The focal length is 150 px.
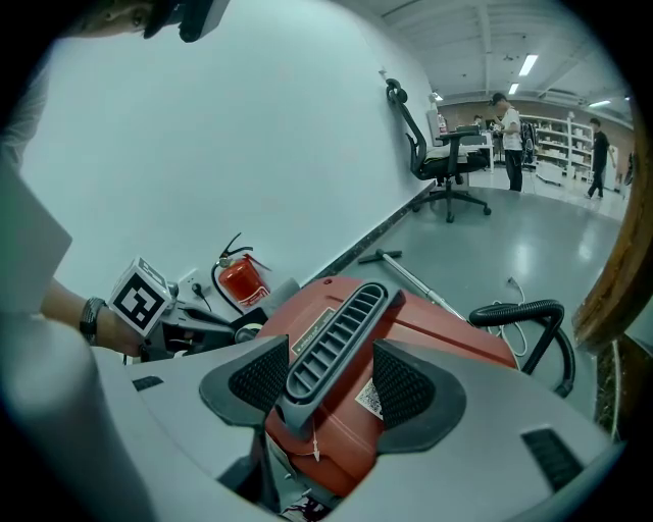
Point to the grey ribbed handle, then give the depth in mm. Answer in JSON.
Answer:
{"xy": [342, 327], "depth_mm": 101}

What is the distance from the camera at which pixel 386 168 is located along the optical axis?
39.29 inches

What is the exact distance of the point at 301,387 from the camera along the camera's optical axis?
3.23 inches

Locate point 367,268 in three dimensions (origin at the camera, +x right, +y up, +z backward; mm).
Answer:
(227, -37, -864)

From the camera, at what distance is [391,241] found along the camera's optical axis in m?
1.03

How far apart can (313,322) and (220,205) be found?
54.9 centimetres

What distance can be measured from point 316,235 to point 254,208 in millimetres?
324

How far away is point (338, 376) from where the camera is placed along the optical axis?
0.08 metres

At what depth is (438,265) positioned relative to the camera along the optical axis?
0.71 metres

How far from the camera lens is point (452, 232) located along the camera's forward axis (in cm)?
87.2

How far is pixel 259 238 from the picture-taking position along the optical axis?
23.19 inches

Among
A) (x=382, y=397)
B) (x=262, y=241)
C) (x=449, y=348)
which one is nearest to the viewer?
(x=382, y=397)

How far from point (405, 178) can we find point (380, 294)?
149.1 centimetres

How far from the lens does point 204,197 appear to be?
1.381 ft

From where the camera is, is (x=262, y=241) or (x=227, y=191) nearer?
(x=227, y=191)

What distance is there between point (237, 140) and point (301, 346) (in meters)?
0.68

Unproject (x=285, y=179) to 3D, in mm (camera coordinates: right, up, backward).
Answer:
(-181, 347, -590)

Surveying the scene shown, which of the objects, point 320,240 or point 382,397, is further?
point 320,240
